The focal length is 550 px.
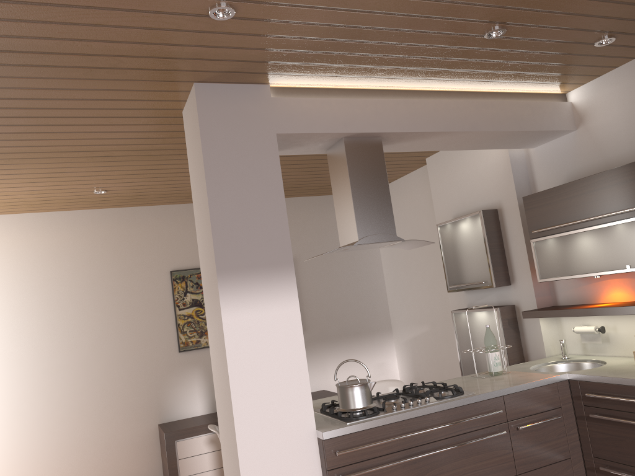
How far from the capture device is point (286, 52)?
2578 mm

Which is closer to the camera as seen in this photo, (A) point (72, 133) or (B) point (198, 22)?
(B) point (198, 22)

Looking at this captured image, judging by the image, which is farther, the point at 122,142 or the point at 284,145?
the point at 122,142

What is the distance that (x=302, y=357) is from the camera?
2.75m

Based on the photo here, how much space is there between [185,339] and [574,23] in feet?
13.9

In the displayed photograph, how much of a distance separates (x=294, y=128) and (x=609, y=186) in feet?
6.05

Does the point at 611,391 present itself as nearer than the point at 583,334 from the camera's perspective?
Yes

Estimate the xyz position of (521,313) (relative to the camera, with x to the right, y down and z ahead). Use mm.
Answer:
(1535, 573, 4145)

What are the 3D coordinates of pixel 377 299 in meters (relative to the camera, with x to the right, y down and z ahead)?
(0.69, 0.70, 6.26)

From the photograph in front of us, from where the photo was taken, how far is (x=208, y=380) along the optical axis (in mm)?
5421

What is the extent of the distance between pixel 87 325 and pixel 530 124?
4.13 metres

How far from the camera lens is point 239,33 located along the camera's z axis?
7.68ft

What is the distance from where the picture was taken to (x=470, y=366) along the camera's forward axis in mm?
4500

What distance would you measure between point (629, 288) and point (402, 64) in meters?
2.03

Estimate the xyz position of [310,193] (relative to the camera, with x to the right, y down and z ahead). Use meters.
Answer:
(-0.07, -0.49, 5.96)

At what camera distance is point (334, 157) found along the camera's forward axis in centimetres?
325

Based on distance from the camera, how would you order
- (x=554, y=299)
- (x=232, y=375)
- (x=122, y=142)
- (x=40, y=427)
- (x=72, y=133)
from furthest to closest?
(x=40, y=427) > (x=554, y=299) > (x=122, y=142) > (x=72, y=133) > (x=232, y=375)

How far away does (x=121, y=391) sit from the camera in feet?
16.8

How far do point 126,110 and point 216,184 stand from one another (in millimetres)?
742

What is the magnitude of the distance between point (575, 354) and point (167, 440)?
3.34m

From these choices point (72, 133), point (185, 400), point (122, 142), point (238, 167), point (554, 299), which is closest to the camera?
point (238, 167)

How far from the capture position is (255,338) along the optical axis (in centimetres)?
268

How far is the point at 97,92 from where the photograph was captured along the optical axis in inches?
107
